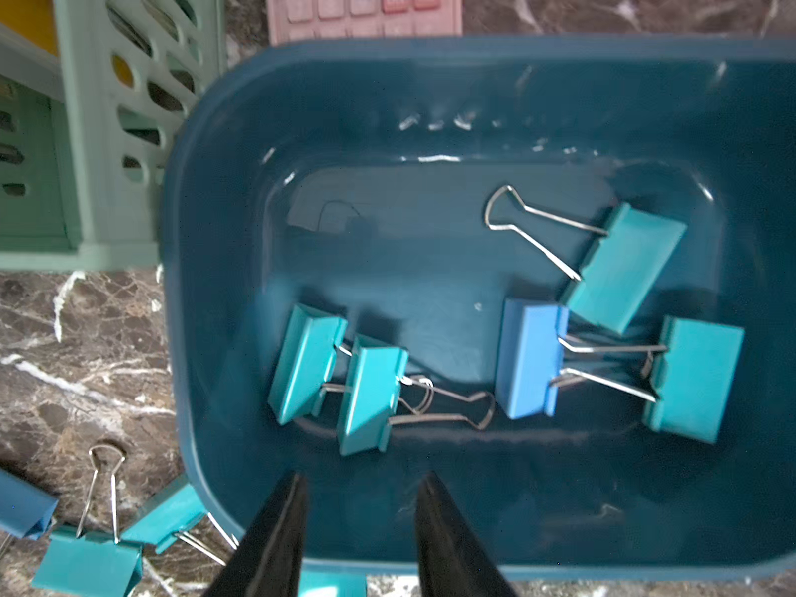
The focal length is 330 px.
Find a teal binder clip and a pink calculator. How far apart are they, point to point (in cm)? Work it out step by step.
Teal binder clip: pixel (634, 247), depth ≈ 15.0 cm
Pink calculator: pixel (435, 21), depth ≈ 13.5 cm
Gap across the image ≈ 12.5 cm
Depth gap = 15.0 - 13.5 = 1.5 cm
Total distance = √(gap across the image² + depth gap²) = √(12.5² + 1.5²) = 12.6 cm
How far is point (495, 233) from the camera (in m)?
0.16
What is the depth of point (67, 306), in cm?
17.4
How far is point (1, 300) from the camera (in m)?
0.17
